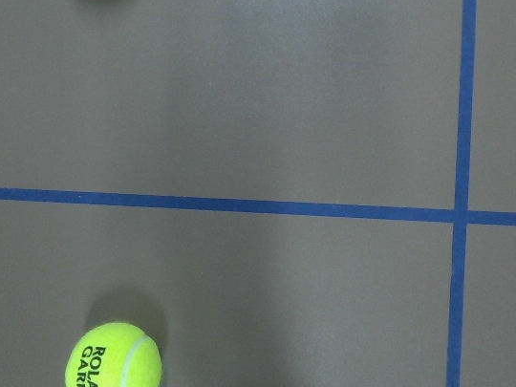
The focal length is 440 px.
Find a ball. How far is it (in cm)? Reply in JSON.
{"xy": [114, 366], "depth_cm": 30.1}
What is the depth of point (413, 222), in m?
0.34
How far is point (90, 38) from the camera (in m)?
0.37
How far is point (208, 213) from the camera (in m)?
0.36
